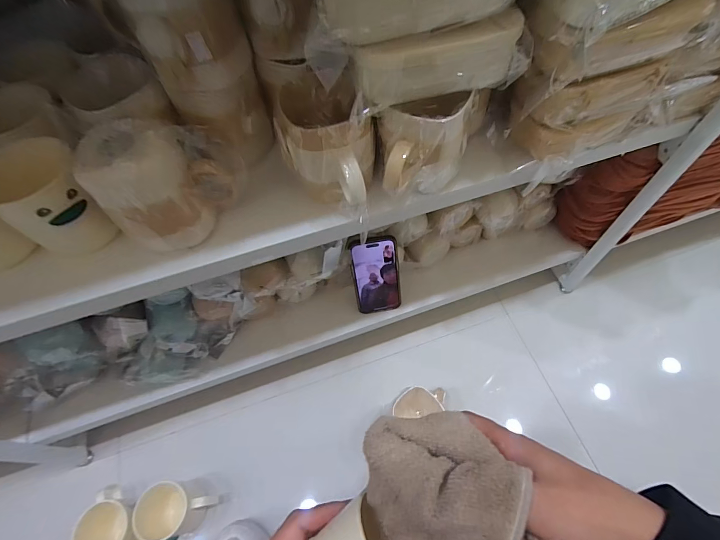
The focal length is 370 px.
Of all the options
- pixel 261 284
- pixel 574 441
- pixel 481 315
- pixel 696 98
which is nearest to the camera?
pixel 696 98

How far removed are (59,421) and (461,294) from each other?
697 mm

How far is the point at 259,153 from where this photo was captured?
1.348ft

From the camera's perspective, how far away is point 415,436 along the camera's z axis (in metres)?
0.22

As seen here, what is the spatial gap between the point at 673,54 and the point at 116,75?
0.52 m

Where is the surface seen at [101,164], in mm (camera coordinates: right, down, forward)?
(-197, -81, 294)

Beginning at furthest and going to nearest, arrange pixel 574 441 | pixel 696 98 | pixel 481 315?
1. pixel 481 315
2. pixel 574 441
3. pixel 696 98

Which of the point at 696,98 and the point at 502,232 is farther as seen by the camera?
the point at 502,232

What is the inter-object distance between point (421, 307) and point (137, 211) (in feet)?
1.51

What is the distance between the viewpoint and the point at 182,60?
0.31m

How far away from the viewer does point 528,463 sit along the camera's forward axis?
214mm

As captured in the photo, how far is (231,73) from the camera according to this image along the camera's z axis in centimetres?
33.5

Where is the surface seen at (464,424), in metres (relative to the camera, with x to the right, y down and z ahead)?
(0.066, 0.097, 0.228)

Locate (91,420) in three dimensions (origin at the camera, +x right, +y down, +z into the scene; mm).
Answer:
(-410, 231, 584)

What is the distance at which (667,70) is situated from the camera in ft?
1.06

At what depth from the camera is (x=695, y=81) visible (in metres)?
0.34

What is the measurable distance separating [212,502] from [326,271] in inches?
16.37

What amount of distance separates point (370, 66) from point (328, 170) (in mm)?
94

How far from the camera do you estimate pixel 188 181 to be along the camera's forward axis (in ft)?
1.09

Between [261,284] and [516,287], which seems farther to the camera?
[516,287]

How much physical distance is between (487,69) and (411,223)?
0.948 ft

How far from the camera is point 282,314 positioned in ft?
2.17

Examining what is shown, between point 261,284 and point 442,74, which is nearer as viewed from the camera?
point 442,74
